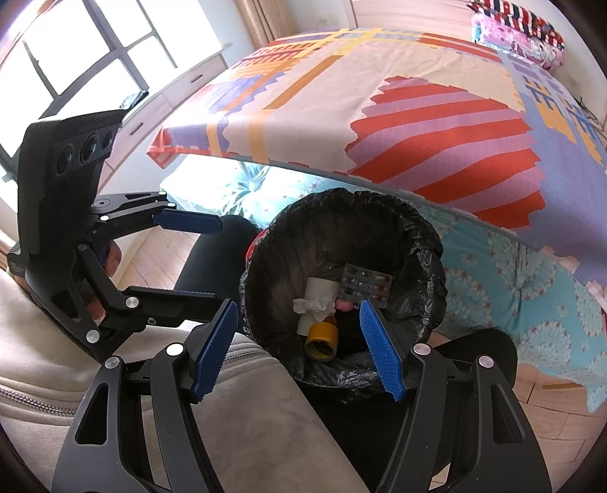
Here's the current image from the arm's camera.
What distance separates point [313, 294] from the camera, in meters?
0.375 m
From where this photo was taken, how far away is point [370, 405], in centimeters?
20.2 cm
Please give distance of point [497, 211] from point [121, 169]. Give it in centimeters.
161.0 cm
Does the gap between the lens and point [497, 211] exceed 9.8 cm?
yes
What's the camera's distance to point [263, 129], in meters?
0.234 m
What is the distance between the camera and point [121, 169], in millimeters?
1040 mm
